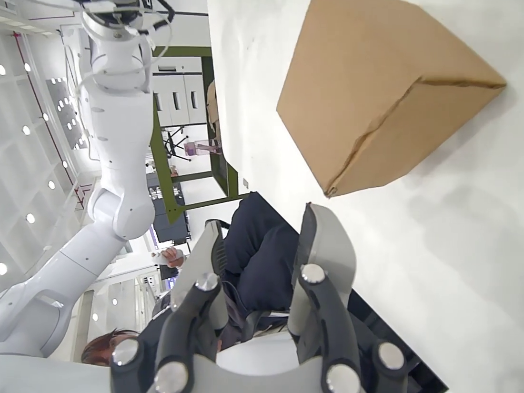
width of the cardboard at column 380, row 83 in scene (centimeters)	11
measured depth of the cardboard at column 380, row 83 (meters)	0.09
